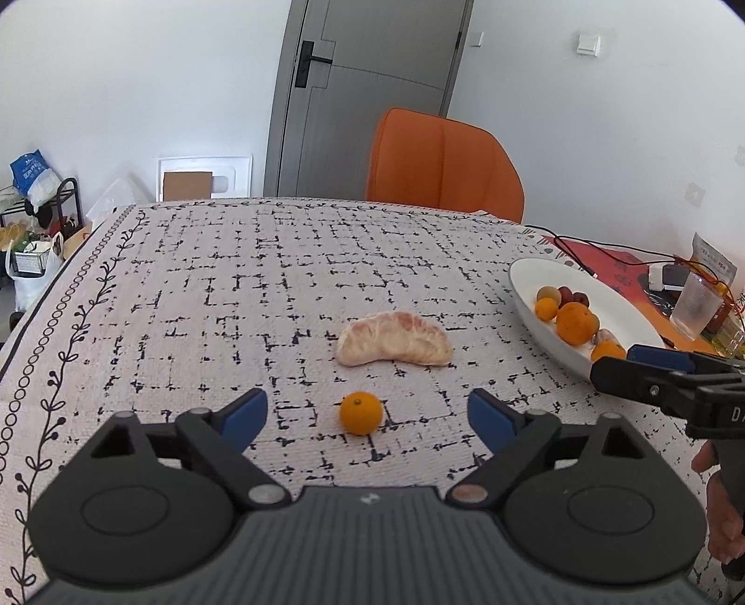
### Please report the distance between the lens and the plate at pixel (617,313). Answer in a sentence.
Relative to the camera, the plate at pixel (617,313) sits at a depth of 342 millimetres.

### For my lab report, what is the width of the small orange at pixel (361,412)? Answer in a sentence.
Side to side, the width of the small orange at pixel (361,412) is about 24 millimetres.

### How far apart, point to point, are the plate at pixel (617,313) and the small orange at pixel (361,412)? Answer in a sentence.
The plate at pixel (617,313) and the small orange at pixel (361,412) sit about 349 millimetres from each other.

